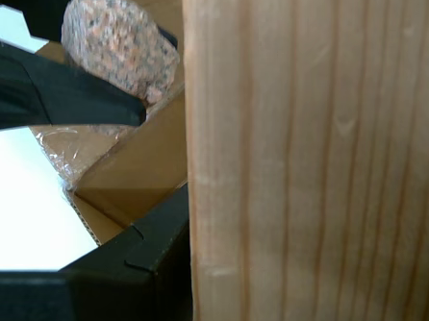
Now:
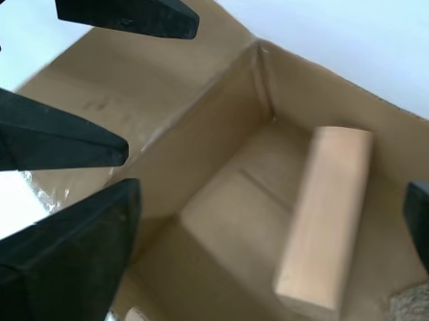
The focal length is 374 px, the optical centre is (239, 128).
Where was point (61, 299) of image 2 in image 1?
on the gripper
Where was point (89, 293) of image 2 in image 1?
on the gripper
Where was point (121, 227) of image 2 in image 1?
on the gripper
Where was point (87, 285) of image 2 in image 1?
on the gripper
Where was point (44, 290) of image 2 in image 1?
on the gripper
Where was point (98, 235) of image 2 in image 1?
on the gripper
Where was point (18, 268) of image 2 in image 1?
on the gripper
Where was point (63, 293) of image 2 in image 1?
on the gripper
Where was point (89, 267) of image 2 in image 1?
on the gripper
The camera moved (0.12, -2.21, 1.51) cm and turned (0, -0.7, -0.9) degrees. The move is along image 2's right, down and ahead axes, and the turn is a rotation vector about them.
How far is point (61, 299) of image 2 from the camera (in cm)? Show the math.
Match in image 1: it moves with the camera, so can't triangulate
Estimated depth ≈ 6.7 cm
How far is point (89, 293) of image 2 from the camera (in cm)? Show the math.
Match in image 1: it moves with the camera, so can't triangulate
Estimated depth ≈ 7.7 cm
